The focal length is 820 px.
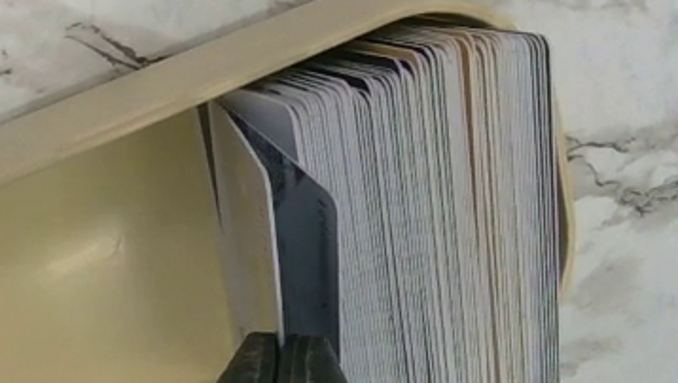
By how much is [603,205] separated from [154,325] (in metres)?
0.152

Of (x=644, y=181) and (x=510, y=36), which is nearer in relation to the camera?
(x=510, y=36)

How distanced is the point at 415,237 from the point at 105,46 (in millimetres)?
83

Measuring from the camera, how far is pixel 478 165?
6.71 inches

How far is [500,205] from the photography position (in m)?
0.176

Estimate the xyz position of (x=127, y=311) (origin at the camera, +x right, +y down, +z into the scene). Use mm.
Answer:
(-52, 30, 201)

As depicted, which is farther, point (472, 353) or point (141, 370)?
point (141, 370)

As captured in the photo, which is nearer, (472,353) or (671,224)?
(472,353)

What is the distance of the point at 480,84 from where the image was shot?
0.546ft

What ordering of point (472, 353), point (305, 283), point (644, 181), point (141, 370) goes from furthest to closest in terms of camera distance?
point (644, 181) → point (141, 370) → point (472, 353) → point (305, 283)

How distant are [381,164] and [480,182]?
1.03 inches

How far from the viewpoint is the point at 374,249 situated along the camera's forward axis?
16.0cm

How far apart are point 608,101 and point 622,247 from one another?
5.3 cm

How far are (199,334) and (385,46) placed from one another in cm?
9.2

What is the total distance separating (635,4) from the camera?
9.98 inches

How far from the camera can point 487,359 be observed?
18.5cm

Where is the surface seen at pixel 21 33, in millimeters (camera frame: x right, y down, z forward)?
(-68, -34, 178)

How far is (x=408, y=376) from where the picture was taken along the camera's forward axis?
173 millimetres

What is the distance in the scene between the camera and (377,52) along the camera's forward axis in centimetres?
16.4

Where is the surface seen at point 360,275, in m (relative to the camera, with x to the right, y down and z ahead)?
(0.004, 0.017, 0.160)

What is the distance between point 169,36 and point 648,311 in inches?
7.88

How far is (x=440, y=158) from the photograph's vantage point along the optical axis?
0.540 ft

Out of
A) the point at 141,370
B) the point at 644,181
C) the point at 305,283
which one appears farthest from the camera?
the point at 644,181
